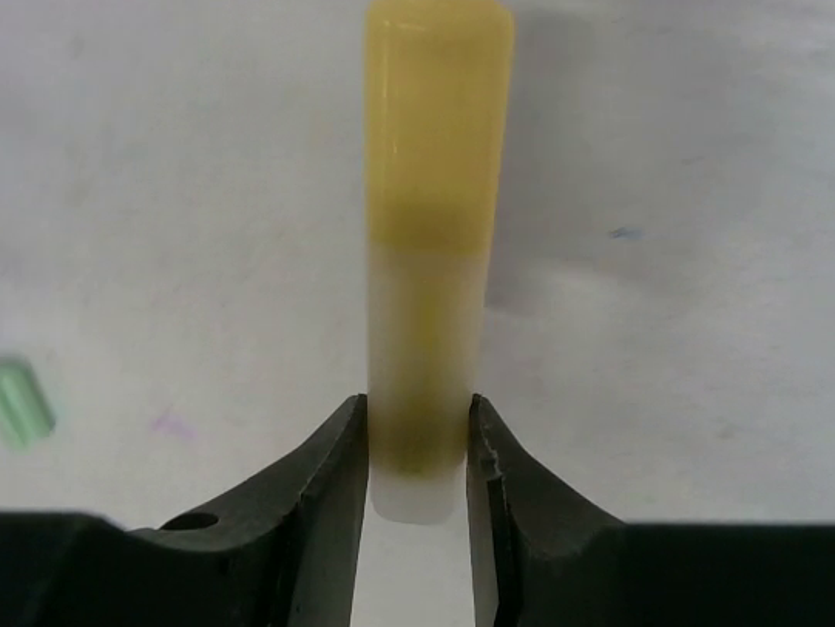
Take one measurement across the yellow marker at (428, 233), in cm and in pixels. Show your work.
Physical size ~ 2.4 cm
Edges: (366, 233), (493, 233)
Apparent size = 493 - 366 = 127 px
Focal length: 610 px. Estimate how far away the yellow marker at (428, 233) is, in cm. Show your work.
Distance = focal length * physical size / apparent size = 610 * 2.4 / 127 = 11.5 cm
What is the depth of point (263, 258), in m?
0.224
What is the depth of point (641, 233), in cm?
18.0
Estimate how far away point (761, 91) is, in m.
0.155
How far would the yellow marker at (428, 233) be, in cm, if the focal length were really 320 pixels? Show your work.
Distance = focal length * physical size / apparent size = 320 * 2.4 / 127 = 6.0 cm
